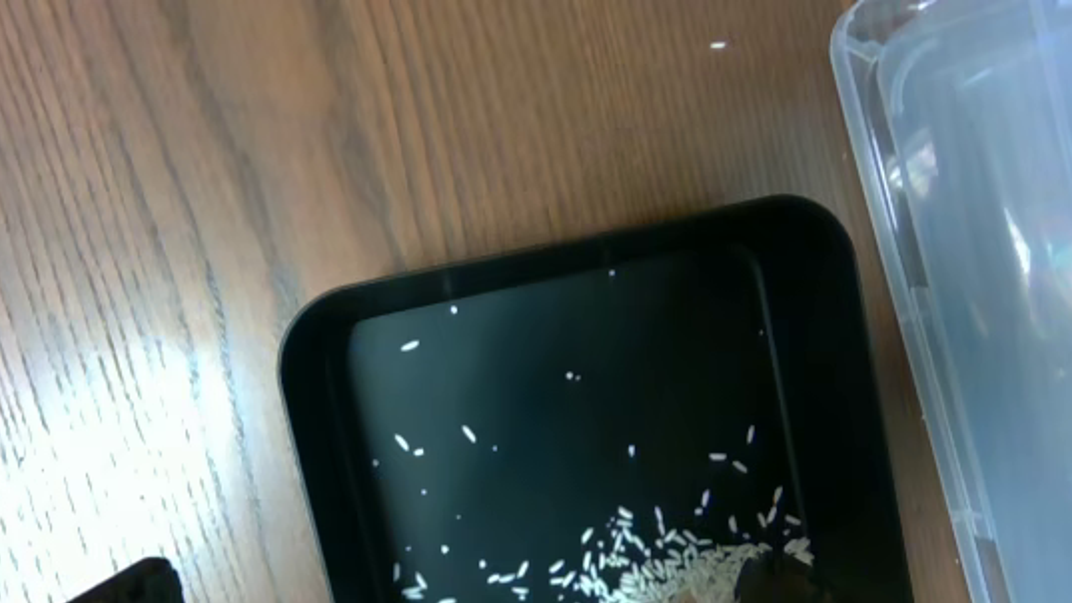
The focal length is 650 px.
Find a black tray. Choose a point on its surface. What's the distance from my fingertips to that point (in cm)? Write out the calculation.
Where the fingertips would meet: pixel (452, 590), depth: about 9.5 cm
Black tray: pixel (695, 310), depth: about 24.2 cm
Forward = object depth - fingertip depth = 24.2 - 9.5 = 14.7 cm
Right of the fingertips: about 8.9 cm
Down from the fingertips: about -5.2 cm
Straight-line distance = sqrt(forward^2 + right^2 + down^2) = sqrt(14.7^2 + 8.9^2 + (-5.2)^2) = 18.0 cm
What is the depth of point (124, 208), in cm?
22.4
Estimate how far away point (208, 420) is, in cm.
23.0
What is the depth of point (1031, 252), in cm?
23.2
